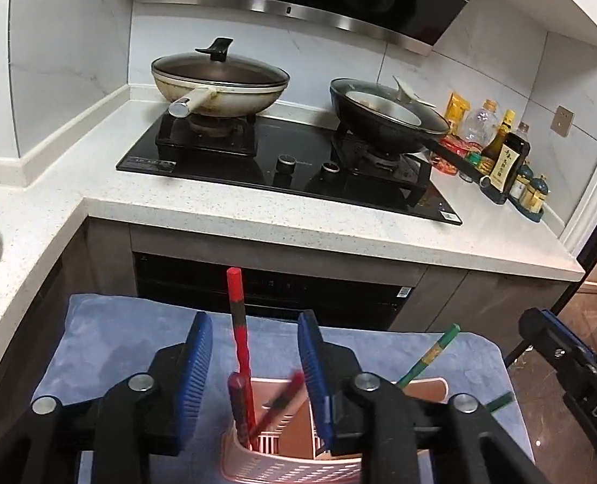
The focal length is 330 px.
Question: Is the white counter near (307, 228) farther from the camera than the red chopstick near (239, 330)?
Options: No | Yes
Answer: Yes

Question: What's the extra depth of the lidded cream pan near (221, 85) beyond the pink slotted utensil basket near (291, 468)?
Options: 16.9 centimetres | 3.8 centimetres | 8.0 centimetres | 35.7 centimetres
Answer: 35.7 centimetres

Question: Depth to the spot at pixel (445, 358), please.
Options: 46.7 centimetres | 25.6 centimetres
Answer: 46.7 centimetres

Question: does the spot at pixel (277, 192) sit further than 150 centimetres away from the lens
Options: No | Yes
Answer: No

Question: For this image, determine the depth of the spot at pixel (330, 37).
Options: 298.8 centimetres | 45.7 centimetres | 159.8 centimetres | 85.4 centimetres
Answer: 85.4 centimetres

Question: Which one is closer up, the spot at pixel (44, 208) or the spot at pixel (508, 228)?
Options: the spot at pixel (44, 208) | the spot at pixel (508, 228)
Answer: the spot at pixel (44, 208)

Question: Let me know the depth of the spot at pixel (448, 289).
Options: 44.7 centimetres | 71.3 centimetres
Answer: 71.3 centimetres

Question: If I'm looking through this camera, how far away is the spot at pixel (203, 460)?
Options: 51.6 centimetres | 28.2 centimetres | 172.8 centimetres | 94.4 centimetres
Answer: 28.2 centimetres

